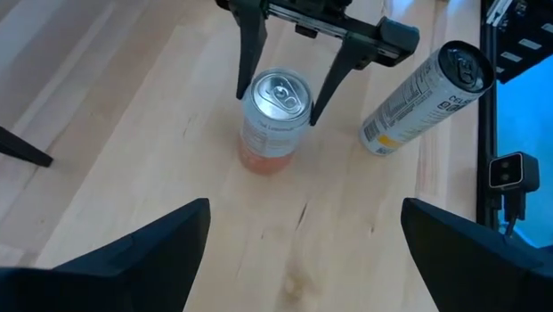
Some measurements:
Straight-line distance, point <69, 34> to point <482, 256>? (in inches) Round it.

Close to 18in.

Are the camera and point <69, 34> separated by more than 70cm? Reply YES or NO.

NO.

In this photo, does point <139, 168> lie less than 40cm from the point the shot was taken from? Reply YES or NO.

YES.

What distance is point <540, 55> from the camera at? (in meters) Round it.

0.65m, roughly.

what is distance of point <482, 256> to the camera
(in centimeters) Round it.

It's about 7cm away.

